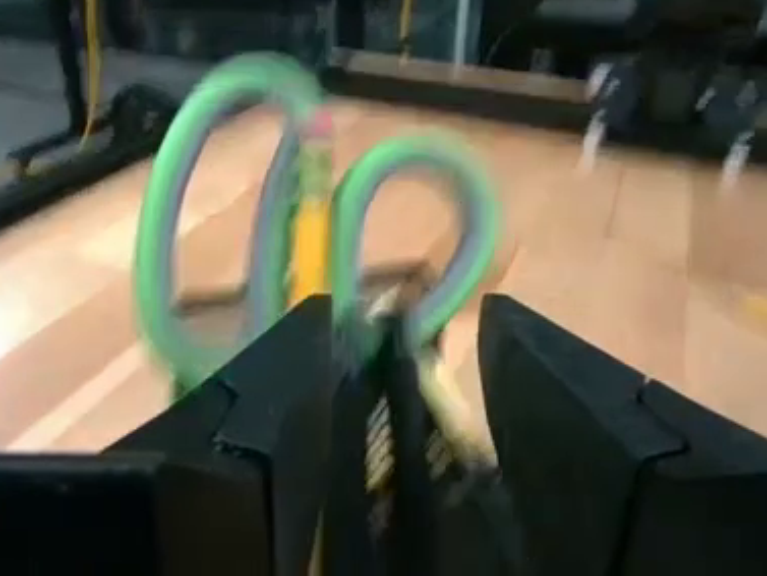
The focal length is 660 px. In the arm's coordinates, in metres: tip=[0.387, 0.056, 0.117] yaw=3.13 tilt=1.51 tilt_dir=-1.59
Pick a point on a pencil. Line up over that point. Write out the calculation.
Pencil: at (306, 220)
Where the gripper would land: (386, 448)
Gap right in the picture ~ -0.017 m
Gap up in the picture ~ 0.032 m
Picture right, in the arm's axes = (cos(yaw), sin(yaw)) = (cos(3.13), sin(3.13)) = (-1.000, 0.012)
Picture up, in the arm's axes = (-sin(yaw), cos(yaw)) = (-0.012, -1.000)
Move = gap right * picture right + gap up * picture up = -0.017 * (-1.000, 0.012) + 0.032 * (-0.012, -1.000) = (0.017, -0.032) m
New position = tip + move = (0.387, 0.056) + (0.017, -0.032) = (0.404, 0.024) m
Distance to move = sqrt(0.017**2 + (-0.032)**2) = 0.036 m
Lined up already (within 0.02 m)? 0.036 >= 0.02, so no
